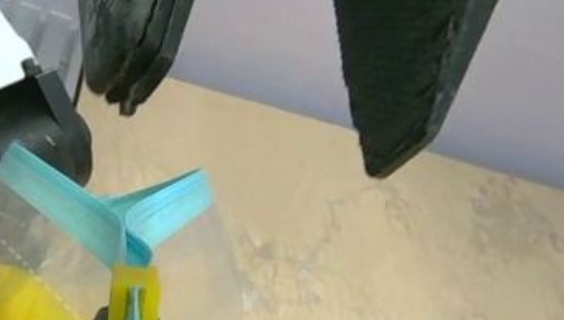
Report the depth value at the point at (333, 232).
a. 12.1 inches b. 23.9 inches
b.
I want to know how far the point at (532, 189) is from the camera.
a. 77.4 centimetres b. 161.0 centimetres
a.
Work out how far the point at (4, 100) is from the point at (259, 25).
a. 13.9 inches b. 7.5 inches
a.
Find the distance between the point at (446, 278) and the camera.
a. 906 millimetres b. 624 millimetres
b.
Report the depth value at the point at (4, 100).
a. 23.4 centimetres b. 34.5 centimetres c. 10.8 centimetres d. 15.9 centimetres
b.
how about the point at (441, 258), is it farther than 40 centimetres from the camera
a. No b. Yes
b.
